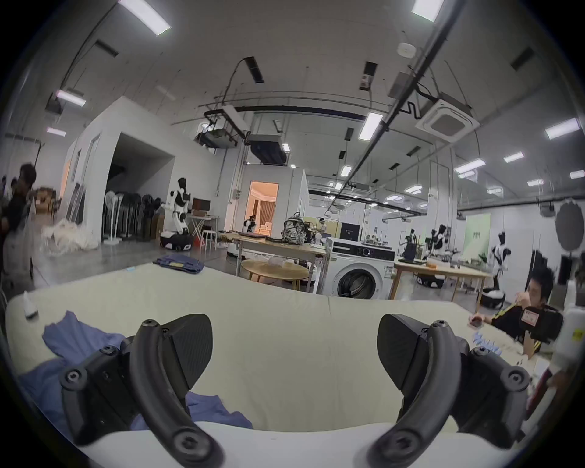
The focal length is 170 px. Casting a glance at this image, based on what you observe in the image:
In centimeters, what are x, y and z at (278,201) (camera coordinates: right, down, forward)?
(-53.1, -123.2, 640.7)

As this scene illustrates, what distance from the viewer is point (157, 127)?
2.95 m

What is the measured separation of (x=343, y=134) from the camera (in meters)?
6.68

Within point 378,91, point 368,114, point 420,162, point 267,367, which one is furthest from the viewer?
point 420,162

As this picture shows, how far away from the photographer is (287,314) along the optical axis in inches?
25.62

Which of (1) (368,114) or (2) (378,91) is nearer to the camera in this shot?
(1) (368,114)

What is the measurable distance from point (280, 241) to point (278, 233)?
15.815 feet

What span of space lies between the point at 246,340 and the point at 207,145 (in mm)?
6777

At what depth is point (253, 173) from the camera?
6.44 metres

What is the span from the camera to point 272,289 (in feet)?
2.96

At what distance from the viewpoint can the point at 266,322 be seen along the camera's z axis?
1.851ft

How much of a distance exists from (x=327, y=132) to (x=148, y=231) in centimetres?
756.1

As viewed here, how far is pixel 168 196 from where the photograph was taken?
12.740ft

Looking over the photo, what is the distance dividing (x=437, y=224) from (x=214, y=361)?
7.33 meters

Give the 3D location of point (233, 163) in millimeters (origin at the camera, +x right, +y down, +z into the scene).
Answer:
(-2183, -2592, 5795)

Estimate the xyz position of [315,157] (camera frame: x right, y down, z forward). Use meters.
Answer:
(1.205, -4.028, 8.494)

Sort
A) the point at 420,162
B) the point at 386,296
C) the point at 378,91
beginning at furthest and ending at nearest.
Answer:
1. the point at 420,162
2. the point at 378,91
3. the point at 386,296

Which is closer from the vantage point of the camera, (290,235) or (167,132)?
(290,235)

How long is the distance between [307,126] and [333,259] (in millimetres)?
7045

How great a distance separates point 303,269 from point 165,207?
311.8cm

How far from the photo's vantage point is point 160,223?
3.75 metres

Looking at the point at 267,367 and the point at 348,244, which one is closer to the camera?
the point at 267,367

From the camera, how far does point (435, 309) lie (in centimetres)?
74.1
